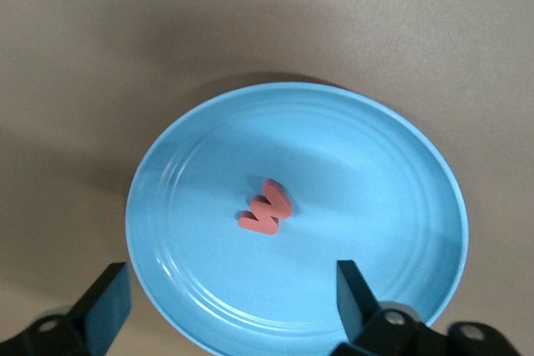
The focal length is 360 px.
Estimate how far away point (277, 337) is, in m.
0.244
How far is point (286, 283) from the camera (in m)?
0.238
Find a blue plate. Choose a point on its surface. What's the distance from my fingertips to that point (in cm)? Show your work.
Where the fingertips would meet: pixel (233, 266), depth ≈ 16.4 cm
Blue plate: pixel (372, 190), depth ≈ 21.1 cm
Ahead = object depth - fingertip depth = 21.1 - 16.4 = 4.7 cm
Right of the fingertips ≈ 7.9 cm
Down from the fingertips ≈ -2.8 cm
Total distance = √(ahead² + right² + down²) = √(4.7² + 7.9² + (-2.8)²) = 9.6 cm
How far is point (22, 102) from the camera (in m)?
0.222
